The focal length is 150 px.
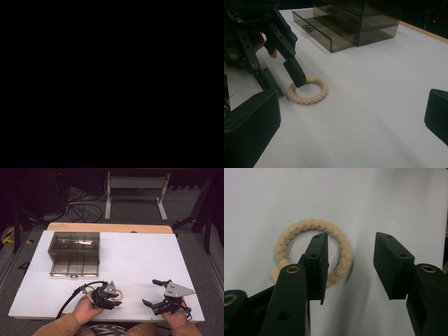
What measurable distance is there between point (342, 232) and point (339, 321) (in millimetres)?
67

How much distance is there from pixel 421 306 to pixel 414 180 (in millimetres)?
138

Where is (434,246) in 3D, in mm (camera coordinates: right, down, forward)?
(85, -5, 127)

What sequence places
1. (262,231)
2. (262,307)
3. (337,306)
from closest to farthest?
(262,307), (337,306), (262,231)

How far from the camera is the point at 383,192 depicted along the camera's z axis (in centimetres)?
14.6

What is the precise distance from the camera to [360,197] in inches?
5.67

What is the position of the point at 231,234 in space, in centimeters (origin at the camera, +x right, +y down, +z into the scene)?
(-8.6, -1.4, 12.8)

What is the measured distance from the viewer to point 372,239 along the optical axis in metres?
0.129

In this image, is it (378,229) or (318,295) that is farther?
(378,229)

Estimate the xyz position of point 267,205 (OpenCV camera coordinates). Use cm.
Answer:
(-6.2, -4.2, 13.9)

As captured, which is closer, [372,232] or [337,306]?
[337,306]

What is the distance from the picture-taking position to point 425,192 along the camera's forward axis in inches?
5.83

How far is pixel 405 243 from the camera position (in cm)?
12.8

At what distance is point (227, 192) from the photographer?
0.470 ft

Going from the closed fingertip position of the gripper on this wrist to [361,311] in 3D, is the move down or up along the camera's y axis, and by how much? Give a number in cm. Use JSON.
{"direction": "down", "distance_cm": 4.0}

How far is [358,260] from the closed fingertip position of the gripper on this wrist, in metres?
0.013

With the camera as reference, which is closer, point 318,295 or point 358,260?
point 318,295

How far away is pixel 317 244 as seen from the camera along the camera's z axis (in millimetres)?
87

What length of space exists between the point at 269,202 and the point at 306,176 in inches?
1.79

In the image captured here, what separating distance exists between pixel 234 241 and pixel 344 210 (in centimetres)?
9.5

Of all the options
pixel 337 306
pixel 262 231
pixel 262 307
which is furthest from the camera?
pixel 262 231

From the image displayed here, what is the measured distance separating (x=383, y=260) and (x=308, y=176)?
116 mm

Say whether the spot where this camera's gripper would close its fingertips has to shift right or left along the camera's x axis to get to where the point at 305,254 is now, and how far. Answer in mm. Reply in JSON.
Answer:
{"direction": "left", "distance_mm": 29}

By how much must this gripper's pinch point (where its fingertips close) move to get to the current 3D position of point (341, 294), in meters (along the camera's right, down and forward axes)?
(-0.010, 0.029, 0.001)

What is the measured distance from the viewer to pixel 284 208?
0.138m

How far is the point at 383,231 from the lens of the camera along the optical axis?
0.432 feet
